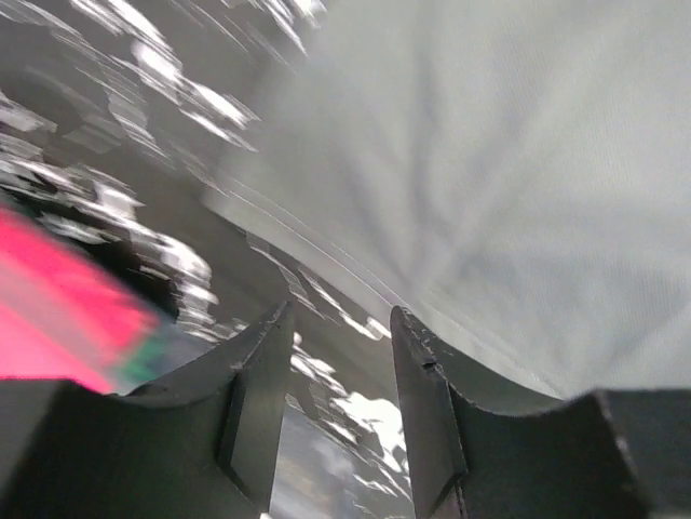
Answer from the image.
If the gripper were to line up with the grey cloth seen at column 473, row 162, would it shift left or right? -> right
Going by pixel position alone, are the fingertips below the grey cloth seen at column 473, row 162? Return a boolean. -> True
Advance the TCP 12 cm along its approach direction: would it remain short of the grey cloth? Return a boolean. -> False
